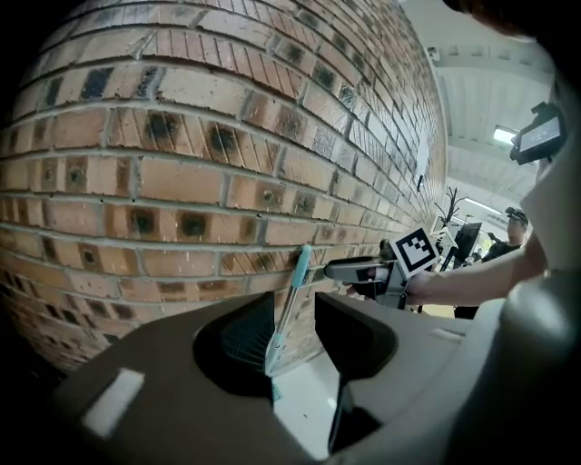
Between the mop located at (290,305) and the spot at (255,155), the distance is 33.7 centimetres.
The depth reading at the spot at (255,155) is 17.8 centimetres.
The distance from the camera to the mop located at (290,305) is 32.3 centimetres.
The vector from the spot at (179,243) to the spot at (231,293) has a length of 14.3 centimetres.
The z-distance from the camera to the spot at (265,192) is 20.8 centimetres.
